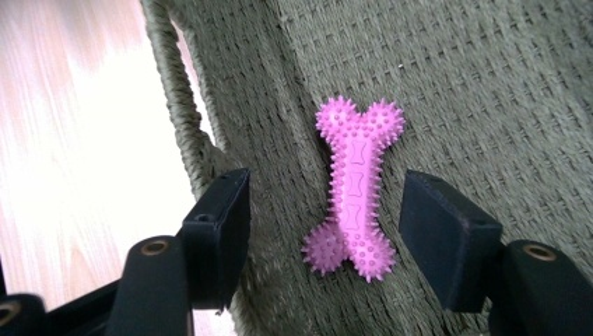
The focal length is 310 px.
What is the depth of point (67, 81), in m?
0.278
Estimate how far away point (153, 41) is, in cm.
12.7
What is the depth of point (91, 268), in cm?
24.8
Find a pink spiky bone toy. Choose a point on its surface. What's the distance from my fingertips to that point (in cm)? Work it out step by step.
Where the fingertips would meet: at (320, 185), depth ≈ 11.2 cm
Pink spiky bone toy: at (358, 135), depth ≈ 19.5 cm
Ahead = object depth − fingertip depth = 19.5 − 11.2 = 8.3 cm
Right of the fingertips ≈ 3.1 cm
Down from the fingertips ≈ -2.7 cm
Distance = √(ahead² + right² + down²) = √(8.3² + 3.1² + (-2.7)²) = 9.3 cm
